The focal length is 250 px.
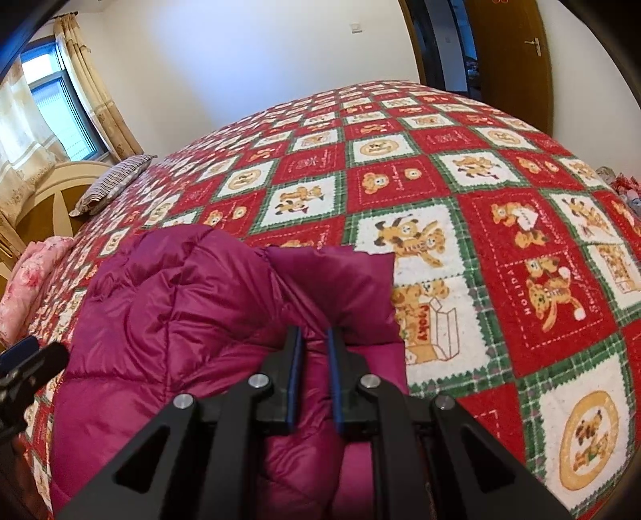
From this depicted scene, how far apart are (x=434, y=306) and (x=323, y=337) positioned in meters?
0.062

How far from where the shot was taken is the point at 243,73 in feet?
4.578

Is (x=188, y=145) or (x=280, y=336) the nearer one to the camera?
(x=280, y=336)

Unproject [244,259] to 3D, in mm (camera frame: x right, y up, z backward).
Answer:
(-36, 8, -125)

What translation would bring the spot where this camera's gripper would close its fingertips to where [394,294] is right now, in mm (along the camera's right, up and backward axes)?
(45, 24, -7)

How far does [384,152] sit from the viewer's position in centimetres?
26.7

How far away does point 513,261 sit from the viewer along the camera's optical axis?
0.119 m

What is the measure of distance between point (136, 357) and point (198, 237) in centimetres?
7.6

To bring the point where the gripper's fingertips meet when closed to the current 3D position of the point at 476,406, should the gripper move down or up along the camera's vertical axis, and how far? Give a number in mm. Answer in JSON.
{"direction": "down", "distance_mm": 24}

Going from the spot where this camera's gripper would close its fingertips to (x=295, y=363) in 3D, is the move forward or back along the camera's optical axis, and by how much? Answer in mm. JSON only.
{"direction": "back", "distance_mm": 42}

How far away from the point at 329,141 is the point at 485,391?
37.4 centimetres

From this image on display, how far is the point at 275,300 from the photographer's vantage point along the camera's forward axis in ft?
0.402

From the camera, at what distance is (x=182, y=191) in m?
0.400

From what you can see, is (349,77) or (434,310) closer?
(434,310)

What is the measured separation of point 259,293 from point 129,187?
4.492 feet

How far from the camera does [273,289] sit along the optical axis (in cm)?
12.5

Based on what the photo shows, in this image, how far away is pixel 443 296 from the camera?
12.4 centimetres

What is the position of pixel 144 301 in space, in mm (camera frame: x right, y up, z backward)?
(-87, -14, -104)

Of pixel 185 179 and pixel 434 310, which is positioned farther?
pixel 185 179

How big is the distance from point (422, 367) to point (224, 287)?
0.338 feet

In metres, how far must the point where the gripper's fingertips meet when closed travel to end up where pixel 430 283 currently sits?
0.073

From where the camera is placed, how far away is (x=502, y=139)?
228 millimetres

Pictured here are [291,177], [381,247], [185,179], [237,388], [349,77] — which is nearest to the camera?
[237,388]

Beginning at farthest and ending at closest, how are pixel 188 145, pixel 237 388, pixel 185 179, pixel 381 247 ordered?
pixel 188 145, pixel 185 179, pixel 381 247, pixel 237 388

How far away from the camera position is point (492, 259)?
0.414 ft

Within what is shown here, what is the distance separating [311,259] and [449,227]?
0.352 feet

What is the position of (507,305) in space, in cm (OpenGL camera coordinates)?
(10.7, -1.8, -10.5)
